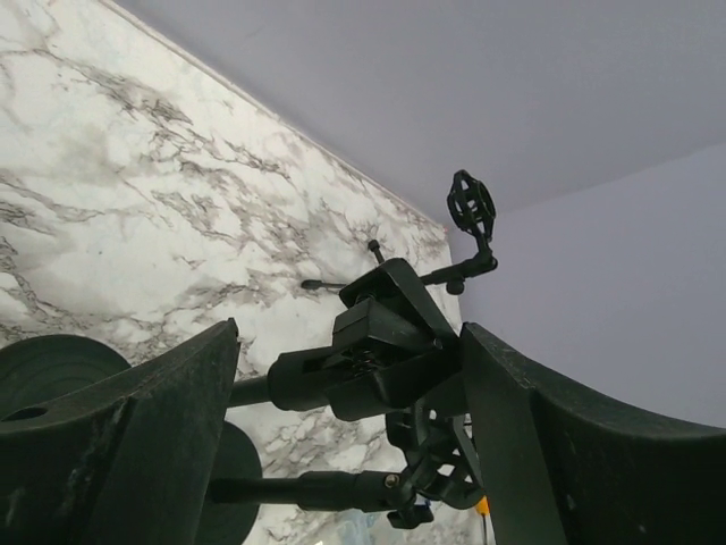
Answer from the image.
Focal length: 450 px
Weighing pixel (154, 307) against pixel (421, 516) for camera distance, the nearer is pixel (421, 516).
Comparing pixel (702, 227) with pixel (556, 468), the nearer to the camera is pixel (556, 468).
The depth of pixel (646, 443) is five centimetres.
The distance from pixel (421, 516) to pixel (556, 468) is twenty-two centimetres.
